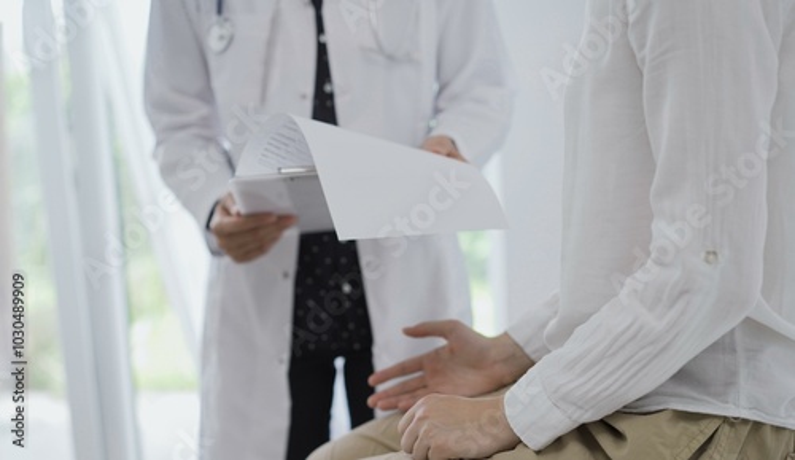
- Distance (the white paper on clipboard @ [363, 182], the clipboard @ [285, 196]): 0.21 m
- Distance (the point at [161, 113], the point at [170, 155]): 0.06 m
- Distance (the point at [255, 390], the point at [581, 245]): 0.58 m
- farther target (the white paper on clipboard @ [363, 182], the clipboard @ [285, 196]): The clipboard
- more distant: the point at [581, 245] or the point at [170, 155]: The point at [170, 155]
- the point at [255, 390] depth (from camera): 1.61 m
